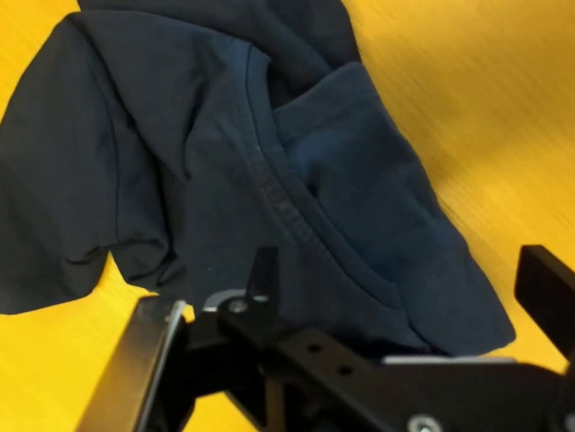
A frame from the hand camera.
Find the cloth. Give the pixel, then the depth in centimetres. 208,156, 23.8 cm
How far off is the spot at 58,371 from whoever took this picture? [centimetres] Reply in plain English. Looks like 35.3 cm.
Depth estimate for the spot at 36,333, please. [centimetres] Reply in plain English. Maybe 35.0 cm.
